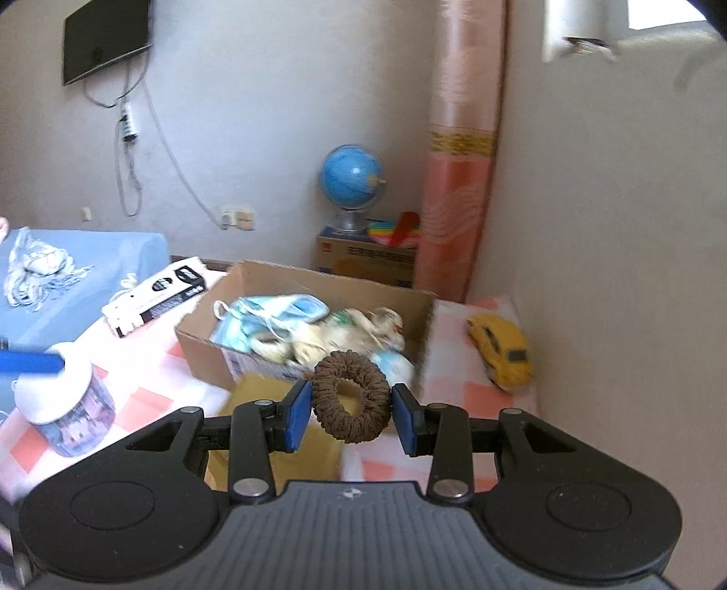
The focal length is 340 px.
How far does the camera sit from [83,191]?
1.374 metres

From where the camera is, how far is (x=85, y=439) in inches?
8.95

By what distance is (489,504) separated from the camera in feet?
0.164

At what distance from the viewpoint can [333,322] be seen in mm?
358

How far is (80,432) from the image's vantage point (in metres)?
0.221

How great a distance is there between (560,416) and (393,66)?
1106 mm

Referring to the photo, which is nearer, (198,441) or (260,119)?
(198,441)

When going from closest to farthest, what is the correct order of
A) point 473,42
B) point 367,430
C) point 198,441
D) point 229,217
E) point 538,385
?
point 198,441
point 367,430
point 538,385
point 473,42
point 229,217

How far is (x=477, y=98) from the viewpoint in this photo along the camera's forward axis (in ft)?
1.933

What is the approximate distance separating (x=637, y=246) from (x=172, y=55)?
5.168ft

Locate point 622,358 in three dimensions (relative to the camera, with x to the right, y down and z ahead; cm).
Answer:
(18.7, 3.3, 18.0)

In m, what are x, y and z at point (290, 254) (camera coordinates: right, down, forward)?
(-0.269, -0.238, 1.381)

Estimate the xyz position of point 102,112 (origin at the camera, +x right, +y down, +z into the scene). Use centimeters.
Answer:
(-124.4, -98.2, 109.2)

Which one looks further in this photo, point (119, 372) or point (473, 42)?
point (473, 42)

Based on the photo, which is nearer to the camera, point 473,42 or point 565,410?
point 565,410

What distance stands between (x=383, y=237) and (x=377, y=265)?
0.301ft

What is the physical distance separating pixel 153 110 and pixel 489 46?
4.363 ft

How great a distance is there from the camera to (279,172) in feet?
3.900

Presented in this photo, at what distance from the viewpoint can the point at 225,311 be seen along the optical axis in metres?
0.360

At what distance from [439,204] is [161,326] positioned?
2.054ft

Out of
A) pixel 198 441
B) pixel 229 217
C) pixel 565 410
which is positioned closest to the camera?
pixel 198 441

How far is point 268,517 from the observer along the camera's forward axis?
0.048 m

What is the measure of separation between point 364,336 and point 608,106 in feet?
1.073
